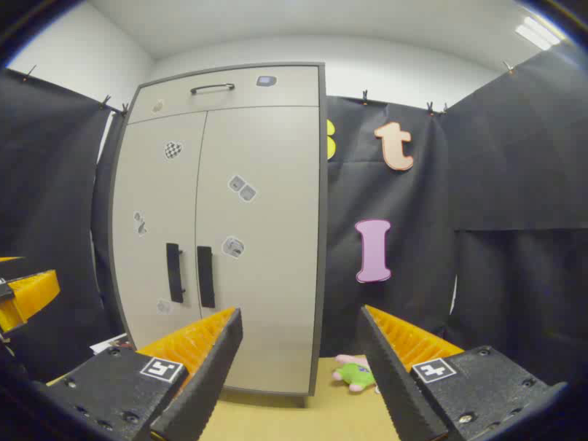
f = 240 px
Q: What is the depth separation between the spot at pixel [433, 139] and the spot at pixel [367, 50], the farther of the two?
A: About 212 mm.
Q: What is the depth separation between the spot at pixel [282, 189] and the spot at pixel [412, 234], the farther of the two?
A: About 536 mm.
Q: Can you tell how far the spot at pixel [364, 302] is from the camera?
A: About 985 mm.
